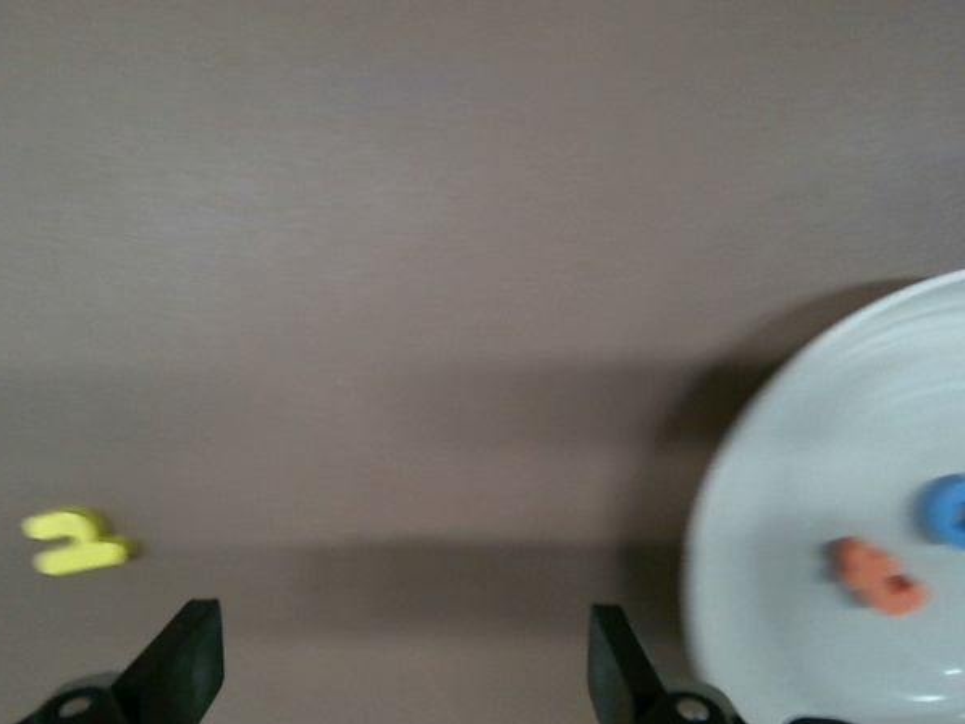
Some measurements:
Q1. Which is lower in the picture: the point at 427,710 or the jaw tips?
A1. the point at 427,710

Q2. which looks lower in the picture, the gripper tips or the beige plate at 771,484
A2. the gripper tips

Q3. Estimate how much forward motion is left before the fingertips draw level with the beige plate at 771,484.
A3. 5.4 cm

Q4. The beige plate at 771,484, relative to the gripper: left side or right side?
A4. right

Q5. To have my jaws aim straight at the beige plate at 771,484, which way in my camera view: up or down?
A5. up

